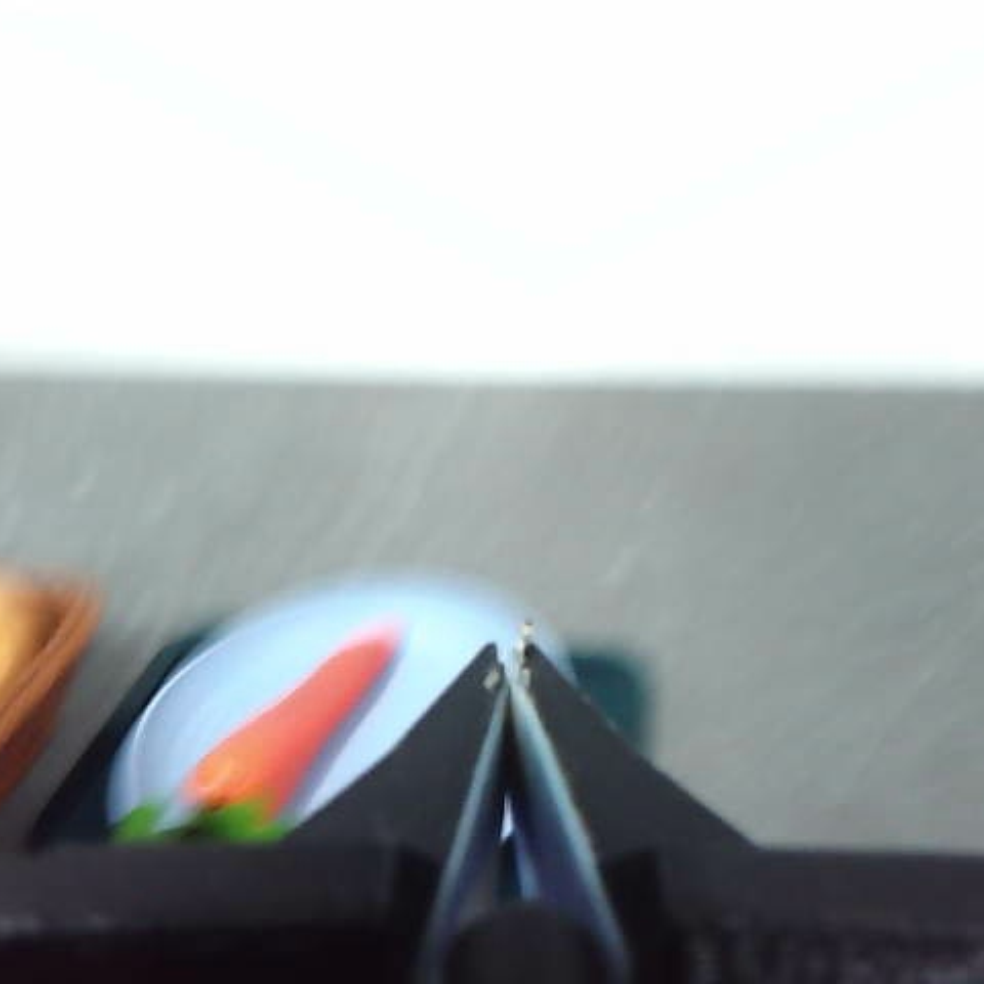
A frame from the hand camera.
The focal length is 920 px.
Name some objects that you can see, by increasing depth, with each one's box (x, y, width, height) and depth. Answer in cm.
green vegetable: [111, 802, 180, 43], 35.2 cm
red carrot: [187, 625, 215, 191], 38.3 cm
dark green tray: [27, 625, 621, 224], 46.9 cm
light blue plate: [107, 576, 461, 246], 47.3 cm

